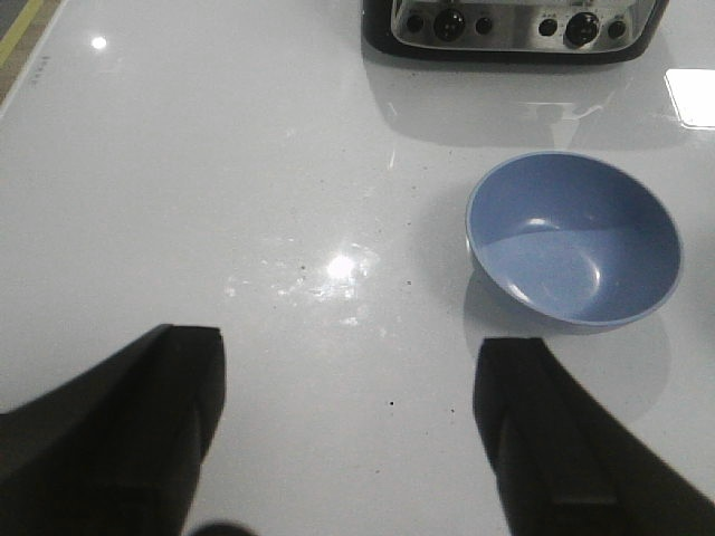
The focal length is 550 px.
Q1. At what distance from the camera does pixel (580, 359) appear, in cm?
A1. 36.6 cm

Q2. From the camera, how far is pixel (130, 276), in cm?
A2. 39.6 cm

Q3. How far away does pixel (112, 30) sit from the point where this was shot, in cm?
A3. 55.7 cm

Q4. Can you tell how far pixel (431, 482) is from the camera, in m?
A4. 0.322 m

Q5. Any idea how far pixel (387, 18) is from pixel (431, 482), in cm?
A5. 37.9 cm

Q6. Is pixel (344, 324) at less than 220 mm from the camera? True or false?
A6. false

